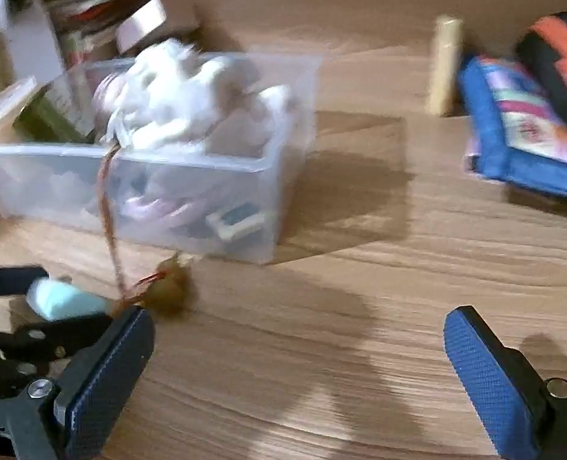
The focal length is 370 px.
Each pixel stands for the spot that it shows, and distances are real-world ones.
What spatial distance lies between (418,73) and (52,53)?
41.4 centimetres

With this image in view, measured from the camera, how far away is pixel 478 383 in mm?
83

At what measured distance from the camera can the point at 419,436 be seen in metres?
0.135

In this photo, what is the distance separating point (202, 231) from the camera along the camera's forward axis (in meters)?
0.208

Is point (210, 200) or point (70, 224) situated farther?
point (70, 224)

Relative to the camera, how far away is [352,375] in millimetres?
162

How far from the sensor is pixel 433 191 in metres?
0.255

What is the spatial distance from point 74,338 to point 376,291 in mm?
155

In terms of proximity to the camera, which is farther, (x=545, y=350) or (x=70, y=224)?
(x=70, y=224)

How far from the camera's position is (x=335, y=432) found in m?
0.142

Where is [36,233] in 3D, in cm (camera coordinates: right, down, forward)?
(-19.6, 0.6, 24.7)

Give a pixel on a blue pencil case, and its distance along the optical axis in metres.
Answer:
(531, 135), 0.199 metres

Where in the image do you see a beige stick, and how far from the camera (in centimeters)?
[445, 63], 29.6 centimeters

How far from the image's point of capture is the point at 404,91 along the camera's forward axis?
1.244 feet

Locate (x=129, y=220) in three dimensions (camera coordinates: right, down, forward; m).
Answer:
(-0.097, -0.005, 0.219)

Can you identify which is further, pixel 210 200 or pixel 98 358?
pixel 210 200

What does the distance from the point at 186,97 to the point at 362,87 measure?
0.920ft

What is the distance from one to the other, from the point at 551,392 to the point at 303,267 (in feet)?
0.521

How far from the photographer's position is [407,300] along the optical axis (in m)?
0.189
